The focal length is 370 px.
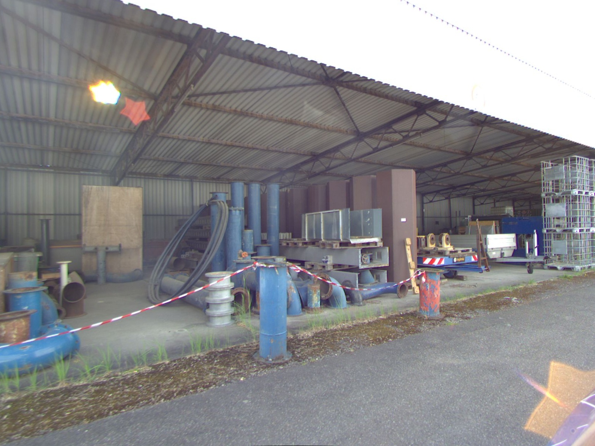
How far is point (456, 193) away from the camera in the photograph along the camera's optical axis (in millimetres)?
32198

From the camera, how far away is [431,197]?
30.4 m

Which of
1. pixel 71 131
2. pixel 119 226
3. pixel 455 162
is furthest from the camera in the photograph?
pixel 455 162

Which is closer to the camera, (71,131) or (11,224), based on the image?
(71,131)

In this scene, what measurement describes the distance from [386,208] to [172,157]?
1051 centimetres

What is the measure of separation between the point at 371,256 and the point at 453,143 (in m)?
11.1

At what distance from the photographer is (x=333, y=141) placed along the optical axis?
15386 mm

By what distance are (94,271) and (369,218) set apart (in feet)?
25.9

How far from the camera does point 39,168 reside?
1527cm

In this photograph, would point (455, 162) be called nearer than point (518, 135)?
No

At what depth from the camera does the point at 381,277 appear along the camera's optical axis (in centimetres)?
798

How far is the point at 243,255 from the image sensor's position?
8255mm

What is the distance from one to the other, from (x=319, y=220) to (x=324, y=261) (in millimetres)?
915

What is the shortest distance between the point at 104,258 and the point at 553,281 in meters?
11.7

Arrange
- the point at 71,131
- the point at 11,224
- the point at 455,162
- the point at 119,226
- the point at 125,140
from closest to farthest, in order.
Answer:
1. the point at 119,226
2. the point at 71,131
3. the point at 125,140
4. the point at 11,224
5. the point at 455,162

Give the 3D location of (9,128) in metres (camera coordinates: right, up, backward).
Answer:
(-8.94, 2.84, -11.39)

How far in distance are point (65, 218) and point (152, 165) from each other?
13.9ft

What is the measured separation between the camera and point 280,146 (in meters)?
15.4

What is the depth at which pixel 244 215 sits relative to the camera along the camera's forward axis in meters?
8.81

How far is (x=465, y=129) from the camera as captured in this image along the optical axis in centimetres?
1521

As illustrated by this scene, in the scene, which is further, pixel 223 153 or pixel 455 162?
pixel 455 162

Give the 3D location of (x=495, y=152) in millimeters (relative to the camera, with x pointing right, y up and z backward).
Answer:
(9329, 3200, -17441)

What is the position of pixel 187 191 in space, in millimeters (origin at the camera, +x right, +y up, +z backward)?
(-5641, 1578, -18953)
